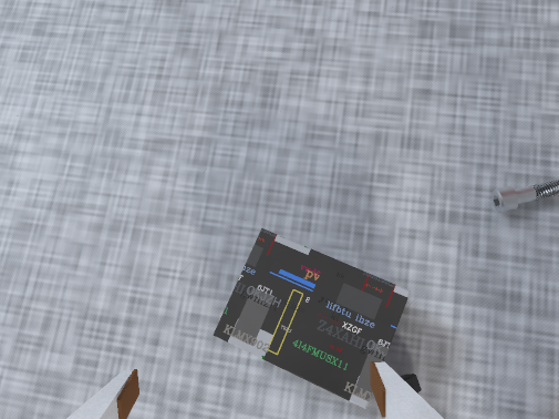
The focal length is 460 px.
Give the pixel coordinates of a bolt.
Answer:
(524, 194)

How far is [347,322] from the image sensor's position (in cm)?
25.2

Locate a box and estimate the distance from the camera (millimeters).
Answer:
(312,316), 255 millimeters

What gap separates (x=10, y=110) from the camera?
0.362 meters

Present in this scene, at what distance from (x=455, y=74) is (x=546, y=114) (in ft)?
0.217

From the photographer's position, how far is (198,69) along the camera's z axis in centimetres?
35.4

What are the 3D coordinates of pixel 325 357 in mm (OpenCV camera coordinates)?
(25, 79, 249)

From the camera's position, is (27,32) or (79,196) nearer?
(79,196)

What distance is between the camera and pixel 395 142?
1.060 feet

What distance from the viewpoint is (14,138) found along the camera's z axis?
1.168 ft

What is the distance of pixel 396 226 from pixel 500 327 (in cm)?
8.8

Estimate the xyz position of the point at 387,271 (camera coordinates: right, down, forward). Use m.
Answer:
(0.071, 0.040, 0.303)

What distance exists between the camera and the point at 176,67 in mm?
356

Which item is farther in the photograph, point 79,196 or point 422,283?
point 79,196

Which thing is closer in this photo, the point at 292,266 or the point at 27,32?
the point at 292,266

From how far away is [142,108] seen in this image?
1.150 ft

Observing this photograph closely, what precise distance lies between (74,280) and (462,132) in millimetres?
288

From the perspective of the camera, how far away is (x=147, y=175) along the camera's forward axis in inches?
13.26

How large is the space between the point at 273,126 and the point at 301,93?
0.106 feet
